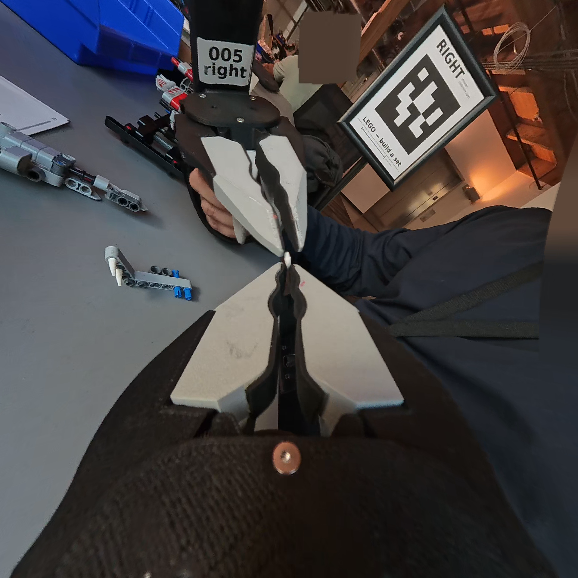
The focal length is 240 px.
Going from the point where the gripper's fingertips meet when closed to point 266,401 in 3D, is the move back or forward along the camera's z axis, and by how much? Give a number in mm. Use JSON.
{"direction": "back", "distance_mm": 77}

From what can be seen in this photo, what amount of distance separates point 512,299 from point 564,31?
451.8 cm

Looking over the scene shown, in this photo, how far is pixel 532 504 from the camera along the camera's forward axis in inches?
6.08

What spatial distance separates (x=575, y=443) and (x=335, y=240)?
0.312 m

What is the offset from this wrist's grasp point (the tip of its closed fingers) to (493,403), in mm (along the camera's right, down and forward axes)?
(158, 103, 35)

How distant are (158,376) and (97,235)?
15.6cm

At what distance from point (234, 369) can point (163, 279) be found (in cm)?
13.6

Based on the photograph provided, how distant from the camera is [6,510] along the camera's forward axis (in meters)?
0.086

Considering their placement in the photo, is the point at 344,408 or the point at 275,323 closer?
the point at 344,408

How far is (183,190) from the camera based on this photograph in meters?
0.281

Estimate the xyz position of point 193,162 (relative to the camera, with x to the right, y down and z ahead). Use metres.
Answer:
(-0.061, -0.081, 0.156)

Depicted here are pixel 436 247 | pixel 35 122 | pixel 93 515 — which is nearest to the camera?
pixel 93 515

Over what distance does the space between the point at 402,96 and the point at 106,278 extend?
77.2 cm

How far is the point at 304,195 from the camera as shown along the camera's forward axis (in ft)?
0.521

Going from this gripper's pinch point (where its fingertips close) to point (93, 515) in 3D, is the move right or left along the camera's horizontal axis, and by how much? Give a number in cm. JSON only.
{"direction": "left", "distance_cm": 3.4}

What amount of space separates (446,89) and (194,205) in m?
0.712

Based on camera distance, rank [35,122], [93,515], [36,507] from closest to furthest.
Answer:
[93,515], [36,507], [35,122]

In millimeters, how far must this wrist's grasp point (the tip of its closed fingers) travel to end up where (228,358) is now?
87

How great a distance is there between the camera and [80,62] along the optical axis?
0.286 metres

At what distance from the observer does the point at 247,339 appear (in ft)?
0.272

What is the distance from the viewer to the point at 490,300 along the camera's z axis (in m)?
0.238

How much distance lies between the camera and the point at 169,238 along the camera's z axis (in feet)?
0.724

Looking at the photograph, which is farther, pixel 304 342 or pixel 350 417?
pixel 304 342

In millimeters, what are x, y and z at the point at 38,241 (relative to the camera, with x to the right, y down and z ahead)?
(-149, -28, 144)

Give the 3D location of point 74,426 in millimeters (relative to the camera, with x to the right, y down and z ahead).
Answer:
(-97, 62, 110)

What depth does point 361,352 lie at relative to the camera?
7.8cm

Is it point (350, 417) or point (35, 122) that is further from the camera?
point (35, 122)
